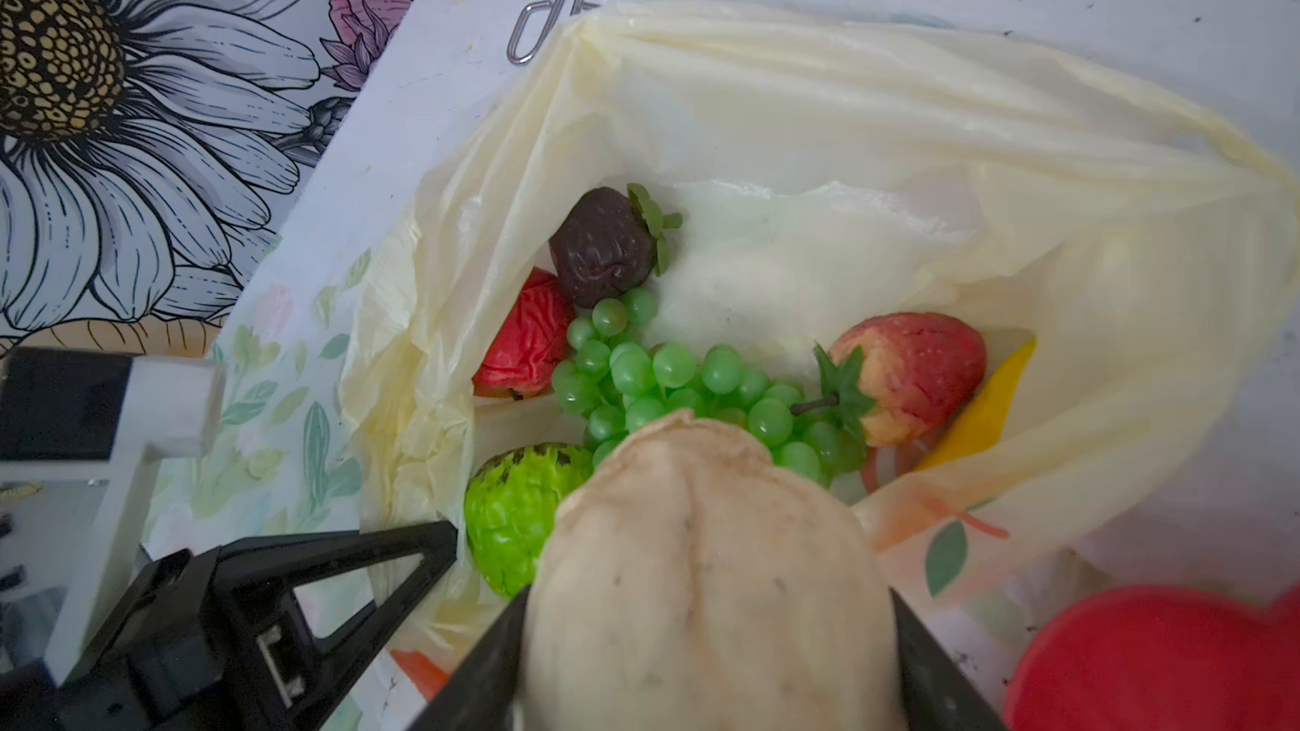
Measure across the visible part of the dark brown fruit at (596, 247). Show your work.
Actual span ≈ 4.9 cm
Edges: (556, 271), (643, 221)
Span in the image = √((643 − 556)² + (271 − 221)²) = 100 px
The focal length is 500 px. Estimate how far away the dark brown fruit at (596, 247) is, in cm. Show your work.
Distance from the camera = focal length × actual span ÷ span in the image = 500 × 4.9 ÷ 100 = 24.5 cm
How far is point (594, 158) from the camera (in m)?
0.237
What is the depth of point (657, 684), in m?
0.066
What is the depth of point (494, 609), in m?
0.225
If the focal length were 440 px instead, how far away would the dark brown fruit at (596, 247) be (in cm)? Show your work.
Distance from the camera = focal length × actual span ÷ span in the image = 440 × 4.9 ÷ 100 = 21.6 cm
